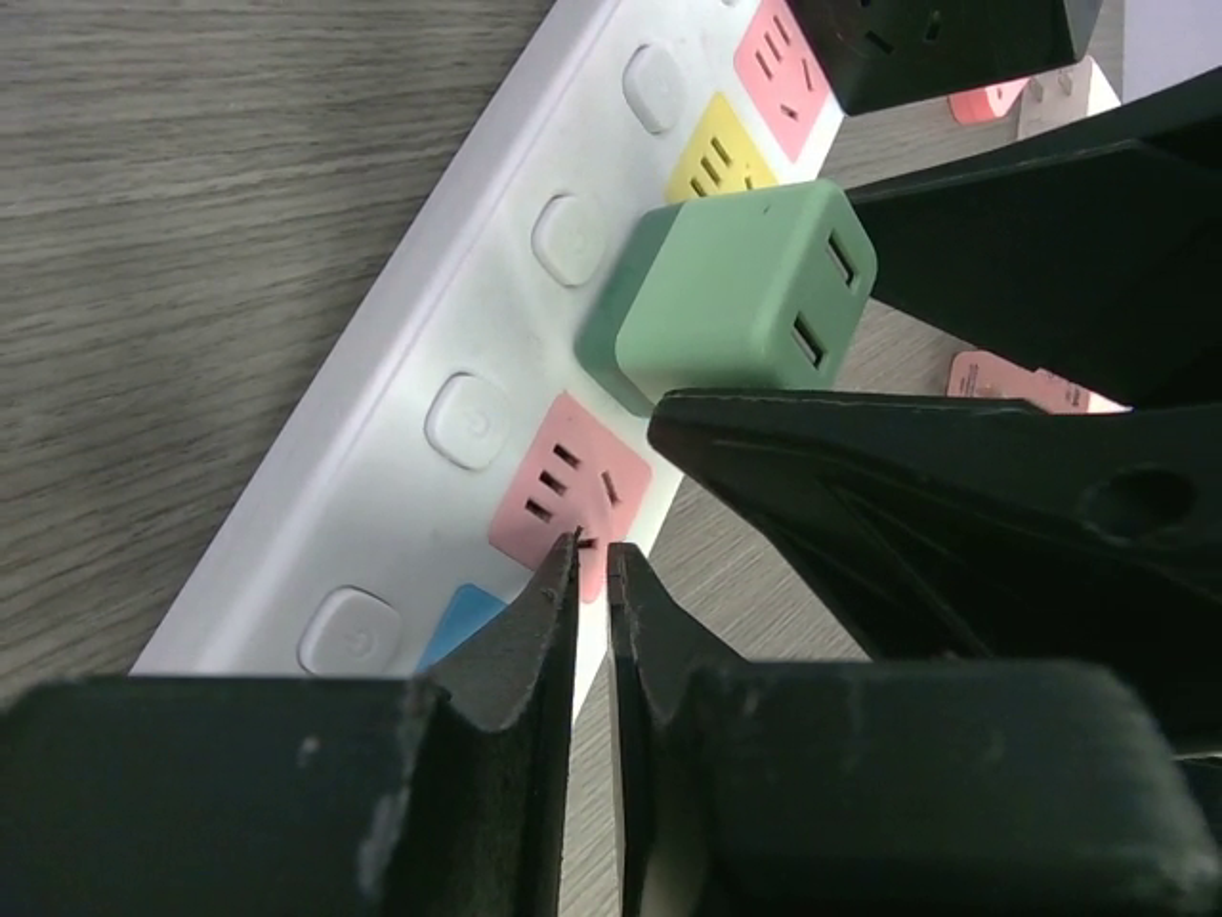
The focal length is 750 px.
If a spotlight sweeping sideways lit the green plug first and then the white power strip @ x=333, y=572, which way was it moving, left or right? left
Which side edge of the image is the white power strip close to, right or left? left
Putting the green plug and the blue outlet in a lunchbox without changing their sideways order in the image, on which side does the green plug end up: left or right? right
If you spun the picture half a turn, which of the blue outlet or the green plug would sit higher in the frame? the blue outlet
